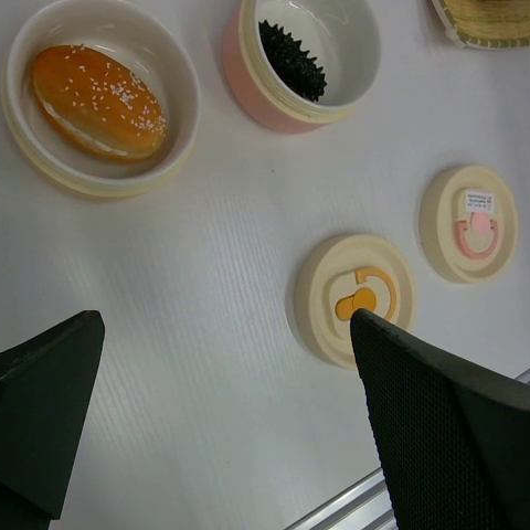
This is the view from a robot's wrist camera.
Q1. Operator check: the sesame bun at column 93, row 98 left or right of TCP?
A1. left

Q2. How much more forward travel do the fingers need to be level with the sesame bun at column 93, row 98 (inches)? Number only.
A2. 5.5

